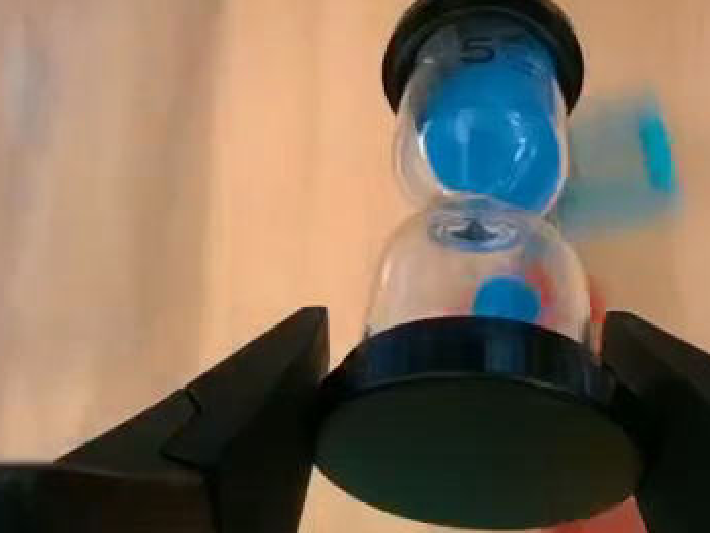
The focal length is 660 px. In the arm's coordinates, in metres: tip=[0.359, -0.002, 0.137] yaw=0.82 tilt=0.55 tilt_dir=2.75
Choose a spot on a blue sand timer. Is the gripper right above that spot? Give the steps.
Blue sand timer: pixel (481, 259)
Spot straight below the gripper: (461, 338)
Error right in the image ≈ 0.005 m
Error up in the image ≈ 0.012 m
Image right, in the arm's axes = (cos(yaw), sin(yaw)) = (cos(0.82), sin(0.82)) = (0.682, 0.731)
Image up, in the arm's axes = (-sin(yaw), cos(yaw)) = (-0.731, 0.682)
Move = error right · image right + error up · image up = 0.005 · (0.682, 0.731) + 0.012 · (-0.731, 0.682) = (-0.005, 0.012) m
New position = tip + move = (0.359, -0.002) + (-0.005, 0.012) = (0.354, 0.010) m
Distance to move = √((-0.005)² + 0.012²) = 0.013 m
Lined up (within 0.02 m)? 0.013 < 0.02, so yes
